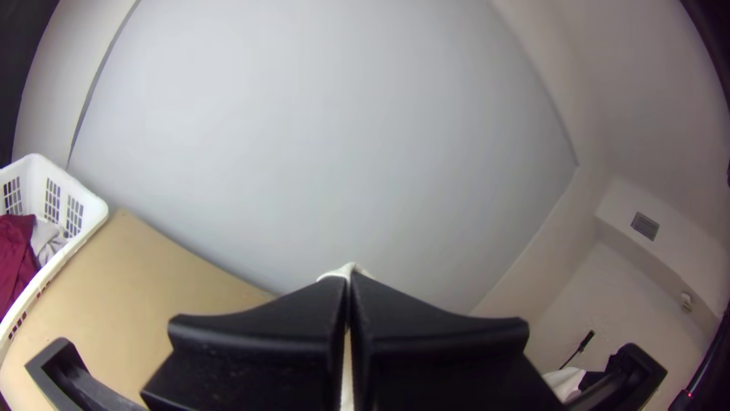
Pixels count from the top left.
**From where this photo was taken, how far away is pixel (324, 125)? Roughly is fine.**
715 mm

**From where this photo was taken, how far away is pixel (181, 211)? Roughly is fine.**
708 mm

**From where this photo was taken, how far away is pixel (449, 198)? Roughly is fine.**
889 mm

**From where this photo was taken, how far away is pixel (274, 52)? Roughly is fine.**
609 mm

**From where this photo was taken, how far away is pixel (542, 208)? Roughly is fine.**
1034 mm

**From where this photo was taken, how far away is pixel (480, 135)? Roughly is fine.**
823 mm

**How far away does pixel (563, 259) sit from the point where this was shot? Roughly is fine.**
1269 mm

